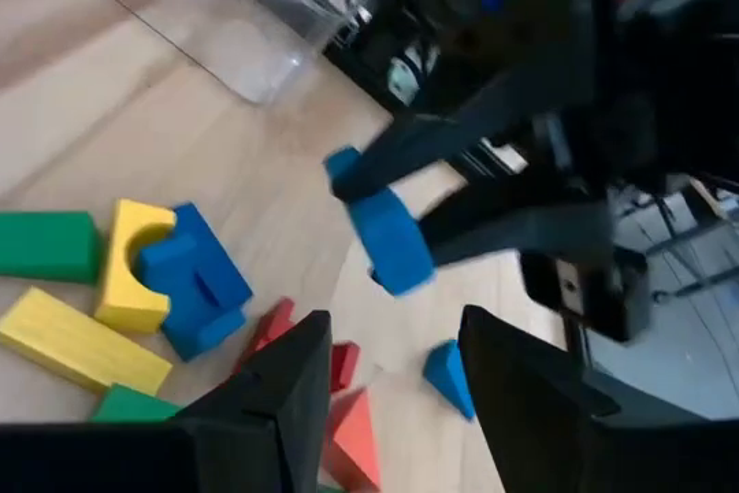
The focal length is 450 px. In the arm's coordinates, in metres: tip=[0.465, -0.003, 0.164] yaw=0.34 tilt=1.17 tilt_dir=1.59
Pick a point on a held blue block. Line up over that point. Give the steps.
Held blue block: pixel (383, 240)
Where the gripper would land: (171, 466)
Offset right in the picture ≈ -0.002 m
Offset up in the picture ≈ 0.027 m
Picture right, in the arm's axes = (cos(yaw), sin(yaw)) = (cos(0.34), sin(0.34)) = (0.943, 0.333)
Picture up, in the arm's axes = (-sin(yaw), cos(yaw)) = (-0.333, 0.943)
Move = offset right · picture right + offset up · picture up = -0.002 · (0.943, 0.333) + 0.027 · (-0.333, 0.943) = (-0.011, 0.025) m
Goal = tip + move = (0.465, -0.003) + (-0.011, 0.025) = (0.454, 0.022) m
Distance to move = √((-0.011)² + 0.025²) = 0.027 m
Lined up already (within 0.02 m)? 0.027 ≥ 0.02, so no
